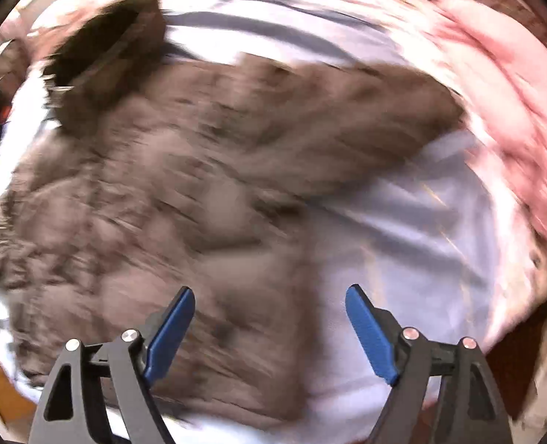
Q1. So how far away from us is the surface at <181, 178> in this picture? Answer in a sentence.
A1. Along the camera's viewing axis, the surface at <181, 178> is 22.9 centimetres out.

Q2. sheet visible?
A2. yes

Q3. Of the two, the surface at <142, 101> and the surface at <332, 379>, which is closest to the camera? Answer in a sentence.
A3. In the depth comparison of the surface at <142, 101> and the surface at <332, 379>, the closer one is the surface at <332, 379>.

